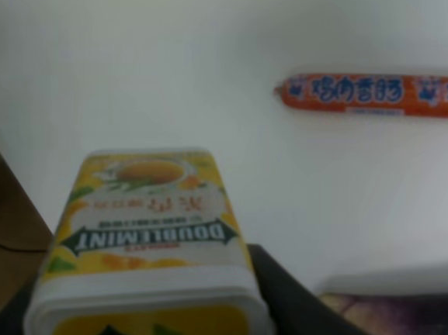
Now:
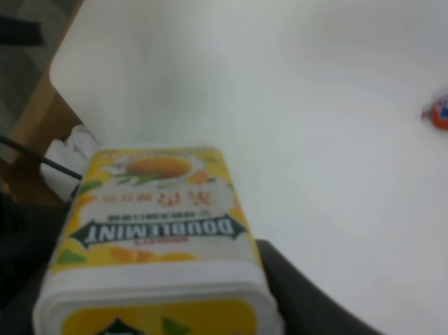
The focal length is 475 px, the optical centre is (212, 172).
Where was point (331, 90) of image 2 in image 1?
[203, 33]
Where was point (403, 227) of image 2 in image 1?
[246, 175]
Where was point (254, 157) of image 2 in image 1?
[118, 90]
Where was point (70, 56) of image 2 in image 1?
out of view
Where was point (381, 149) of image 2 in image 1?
[239, 99]
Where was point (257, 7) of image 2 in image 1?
out of view
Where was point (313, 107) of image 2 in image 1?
[183, 48]
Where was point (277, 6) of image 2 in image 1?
out of view
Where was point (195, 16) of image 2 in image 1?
out of view
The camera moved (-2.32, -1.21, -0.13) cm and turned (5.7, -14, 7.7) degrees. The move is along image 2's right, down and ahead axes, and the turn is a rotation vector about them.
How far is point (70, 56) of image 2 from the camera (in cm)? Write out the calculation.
Match in image 1: out of view, so can't triangulate
Depth by eye ~ 67.2 cm
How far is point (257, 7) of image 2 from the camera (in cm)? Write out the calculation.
Match in image 1: out of view, so can't triangulate
Depth by eye ~ 47.9 cm
